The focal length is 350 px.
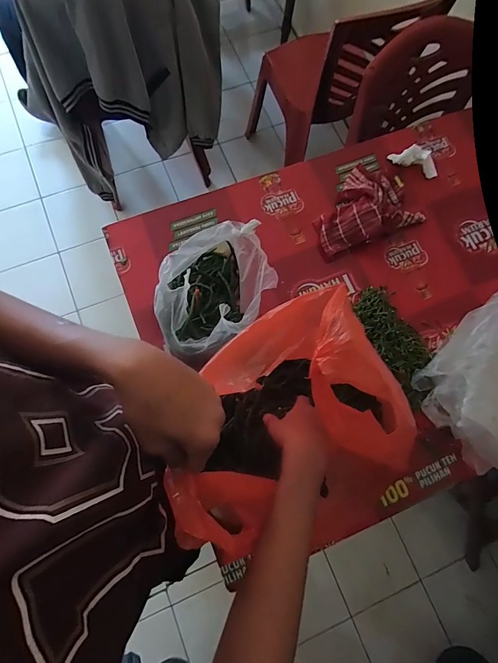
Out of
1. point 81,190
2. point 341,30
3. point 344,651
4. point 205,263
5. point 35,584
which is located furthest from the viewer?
point 81,190

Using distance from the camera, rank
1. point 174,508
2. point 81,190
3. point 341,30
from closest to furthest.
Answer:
point 174,508 → point 341,30 → point 81,190

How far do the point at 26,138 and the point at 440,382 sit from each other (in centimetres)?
210.6

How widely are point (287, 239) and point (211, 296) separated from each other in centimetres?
23.9

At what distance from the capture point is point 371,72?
0.90m

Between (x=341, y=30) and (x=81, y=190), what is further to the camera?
(x=81, y=190)

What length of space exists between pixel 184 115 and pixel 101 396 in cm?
122.2

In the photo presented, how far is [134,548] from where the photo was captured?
1.029ft

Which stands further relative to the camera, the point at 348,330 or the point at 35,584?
the point at 348,330

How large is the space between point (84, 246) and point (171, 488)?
1.55 metres

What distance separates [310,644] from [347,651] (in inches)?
5.37

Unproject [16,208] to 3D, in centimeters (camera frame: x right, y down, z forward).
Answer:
(-113.2, -60.2, 170.6)

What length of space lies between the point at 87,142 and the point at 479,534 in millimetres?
1992

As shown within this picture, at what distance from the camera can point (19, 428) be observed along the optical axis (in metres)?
0.25

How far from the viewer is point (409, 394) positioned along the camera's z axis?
74.2 centimetres

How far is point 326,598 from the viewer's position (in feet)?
4.76

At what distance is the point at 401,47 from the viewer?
2.910ft

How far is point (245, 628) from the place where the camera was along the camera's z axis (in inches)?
13.03

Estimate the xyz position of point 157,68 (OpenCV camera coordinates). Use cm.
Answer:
(-28.9, -82.9, 110.1)

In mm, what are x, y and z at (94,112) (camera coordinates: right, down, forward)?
(-495, -702, 1121)

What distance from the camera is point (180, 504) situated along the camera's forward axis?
32.9 centimetres

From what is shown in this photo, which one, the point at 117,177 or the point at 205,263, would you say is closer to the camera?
the point at 205,263

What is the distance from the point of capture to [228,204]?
84.2 centimetres
